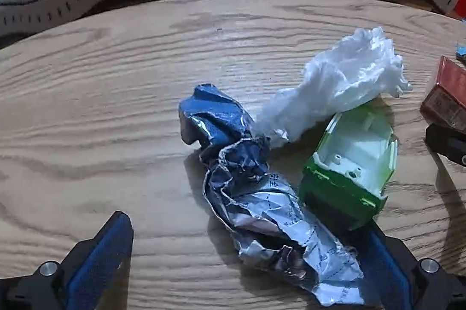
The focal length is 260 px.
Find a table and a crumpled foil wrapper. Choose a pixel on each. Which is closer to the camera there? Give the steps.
Table: pixel (44, 140), depth: about 14.3 cm
Crumpled foil wrapper: pixel (262, 204), depth: about 9.4 cm
Depths: 9.4 < 14.3
Closer to the camera: crumpled foil wrapper
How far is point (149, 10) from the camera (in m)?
0.224
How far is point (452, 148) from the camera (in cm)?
10.7
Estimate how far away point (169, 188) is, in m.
0.125
